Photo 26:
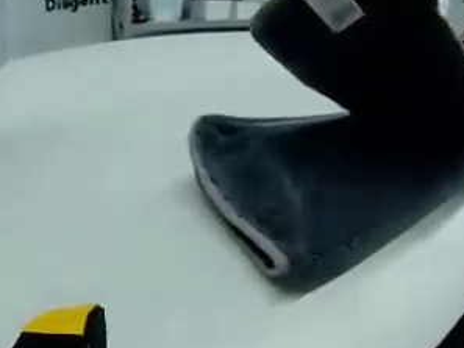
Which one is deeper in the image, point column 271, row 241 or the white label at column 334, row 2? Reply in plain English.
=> Of the pair the white label at column 334, row 2 and point column 271, row 241, the one farther out is the white label at column 334, row 2.
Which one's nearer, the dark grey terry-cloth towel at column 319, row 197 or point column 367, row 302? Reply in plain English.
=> When the dark grey terry-cloth towel at column 319, row 197 and point column 367, row 302 are compared by distance to the camera, the closer is point column 367, row 302.
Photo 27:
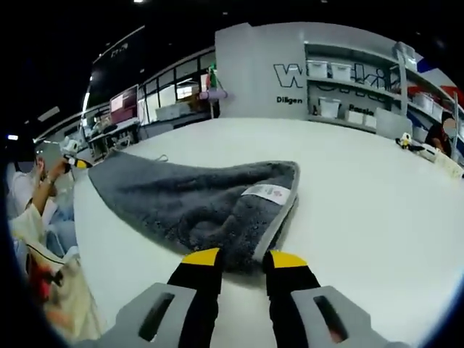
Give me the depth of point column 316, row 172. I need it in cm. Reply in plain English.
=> The photo places point column 316, row 172 at a depth of 26.5 cm.
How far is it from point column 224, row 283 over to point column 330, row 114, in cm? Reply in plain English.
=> distance from point column 224, row 283 to point column 330, row 114 is roughly 230.5 cm
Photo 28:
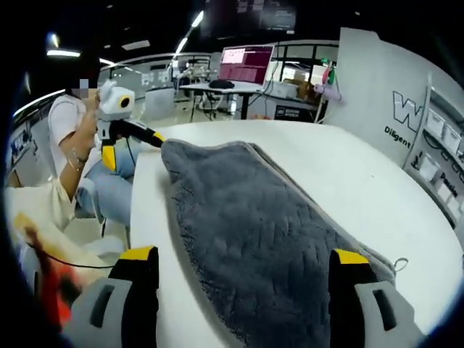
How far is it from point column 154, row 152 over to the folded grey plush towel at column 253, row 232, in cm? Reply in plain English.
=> Between point column 154, row 152 and the folded grey plush towel at column 253, row 232, the distance is 28.7 cm.
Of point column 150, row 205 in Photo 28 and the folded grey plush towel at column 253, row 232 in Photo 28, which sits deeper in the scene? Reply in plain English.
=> Given point column 150, row 205 in Photo 28 and the folded grey plush towel at column 253, row 232 in Photo 28, the farther one from the lens is point column 150, row 205 in Photo 28.
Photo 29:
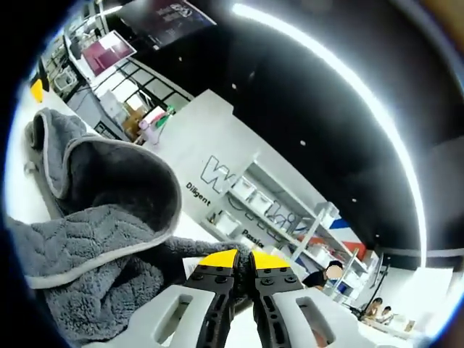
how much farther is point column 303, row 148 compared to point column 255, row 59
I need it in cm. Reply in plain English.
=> The range offset of point column 303, row 148 beyond point column 255, row 59 is 85.6 cm.
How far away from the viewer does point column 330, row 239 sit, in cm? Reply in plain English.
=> The camera sees point column 330, row 239 at a depth of 257.6 cm.
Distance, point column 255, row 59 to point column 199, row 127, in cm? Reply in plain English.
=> Point column 255, row 59 and point column 199, row 127 sit about 157.6 cm from each other.
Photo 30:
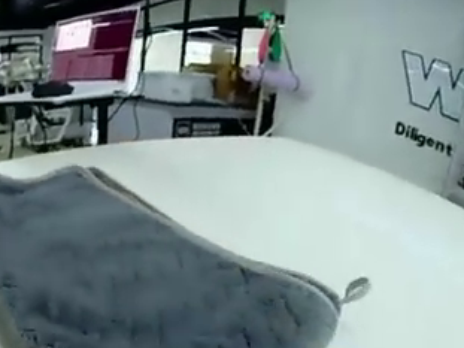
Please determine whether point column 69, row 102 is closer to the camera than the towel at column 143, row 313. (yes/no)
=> No.
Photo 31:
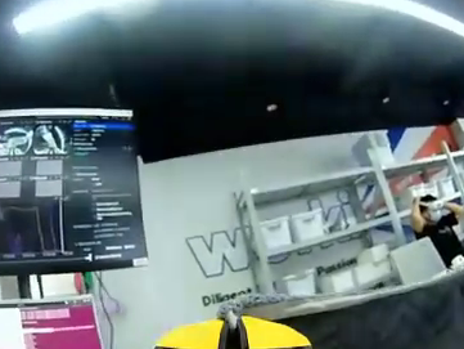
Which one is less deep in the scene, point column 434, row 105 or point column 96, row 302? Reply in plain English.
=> Between point column 96, row 302 and point column 434, row 105, the nearer to the camera turns out to be point column 96, row 302.
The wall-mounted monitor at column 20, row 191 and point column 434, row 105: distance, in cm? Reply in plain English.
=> Point column 434, row 105 lies at a distance from the wall-mounted monitor at column 20, row 191 of about 481.8 cm.
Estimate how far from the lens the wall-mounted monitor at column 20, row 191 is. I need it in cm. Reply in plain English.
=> From the viewpoint of this photo, the wall-mounted monitor at column 20, row 191 is 40.7 cm away.
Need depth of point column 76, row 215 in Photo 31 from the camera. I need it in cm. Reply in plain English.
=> Measured from the camera, point column 76, row 215 in Photo 31 is 45.1 cm away.
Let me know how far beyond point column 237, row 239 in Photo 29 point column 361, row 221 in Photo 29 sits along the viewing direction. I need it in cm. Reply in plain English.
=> Subtracting the depth of point column 237, row 239 in Photo 29 from that of point column 361, row 221 in Photo 29 gives 55.8 cm.
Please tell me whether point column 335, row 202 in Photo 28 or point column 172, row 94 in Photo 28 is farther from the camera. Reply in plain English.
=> In terms of distance to the camera, between point column 335, row 202 in Photo 28 and point column 172, row 94 in Photo 28 the larger belongs to point column 172, row 94 in Photo 28.
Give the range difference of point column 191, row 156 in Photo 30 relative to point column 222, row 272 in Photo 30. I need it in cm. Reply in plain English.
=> The distance from the camera to point column 191, row 156 in Photo 30 exceeds that to point column 222, row 272 in Photo 30 by 48.4 cm.
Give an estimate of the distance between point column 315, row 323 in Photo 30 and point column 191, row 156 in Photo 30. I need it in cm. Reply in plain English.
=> The distance separating point column 315, row 323 in Photo 30 and point column 191, row 156 in Photo 30 is roughly 55.3 cm.
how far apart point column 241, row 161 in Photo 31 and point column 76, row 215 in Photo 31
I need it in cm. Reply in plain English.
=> The distance of point column 241, row 161 in Photo 31 from point column 76, row 215 in Photo 31 is about 281.9 cm.
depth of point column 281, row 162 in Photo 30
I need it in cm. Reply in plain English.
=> From the lens, point column 281, row 162 in Photo 30 is about 78.4 cm away.
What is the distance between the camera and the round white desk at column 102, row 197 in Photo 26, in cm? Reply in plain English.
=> From the lens, the round white desk at column 102, row 197 in Photo 26 is about 25.1 cm away.
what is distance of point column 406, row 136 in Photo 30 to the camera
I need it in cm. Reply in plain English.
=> The camera is separated from point column 406, row 136 in Photo 30 by 237.3 cm.
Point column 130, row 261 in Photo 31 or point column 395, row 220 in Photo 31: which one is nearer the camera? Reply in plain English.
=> Between point column 130, row 261 in Photo 31 and point column 395, row 220 in Photo 31, the one closer to the camera is point column 130, row 261 in Photo 31.
